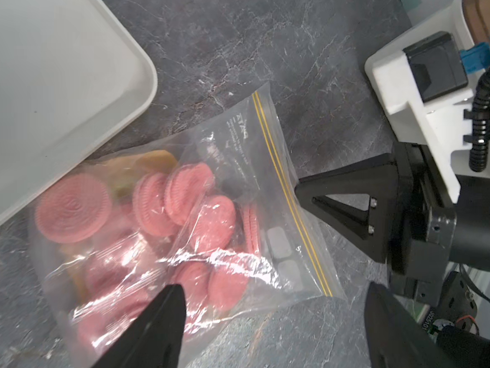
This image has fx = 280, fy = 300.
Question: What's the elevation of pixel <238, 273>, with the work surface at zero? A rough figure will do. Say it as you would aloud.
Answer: four centimetres

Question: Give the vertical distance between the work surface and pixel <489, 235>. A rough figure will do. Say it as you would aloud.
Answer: sixteen centimetres

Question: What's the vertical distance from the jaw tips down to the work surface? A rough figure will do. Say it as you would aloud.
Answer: sixteen centimetres

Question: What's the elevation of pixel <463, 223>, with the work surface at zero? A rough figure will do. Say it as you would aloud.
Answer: fifteen centimetres

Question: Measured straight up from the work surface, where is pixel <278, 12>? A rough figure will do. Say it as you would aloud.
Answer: zero centimetres

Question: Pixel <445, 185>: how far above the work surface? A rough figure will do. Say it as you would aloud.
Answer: fifteen centimetres

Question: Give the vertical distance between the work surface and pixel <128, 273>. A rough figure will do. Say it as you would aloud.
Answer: three centimetres

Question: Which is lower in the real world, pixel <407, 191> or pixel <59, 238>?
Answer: pixel <59, 238>

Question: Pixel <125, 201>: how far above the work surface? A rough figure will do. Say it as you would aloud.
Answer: two centimetres

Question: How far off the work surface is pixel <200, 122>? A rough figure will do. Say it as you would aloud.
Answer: zero centimetres

